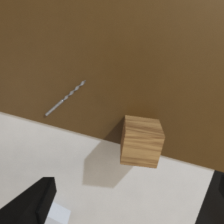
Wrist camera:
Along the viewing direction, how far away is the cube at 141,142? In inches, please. 7.3 in
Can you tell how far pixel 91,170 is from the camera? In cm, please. 25.0 cm
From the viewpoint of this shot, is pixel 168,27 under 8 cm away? No
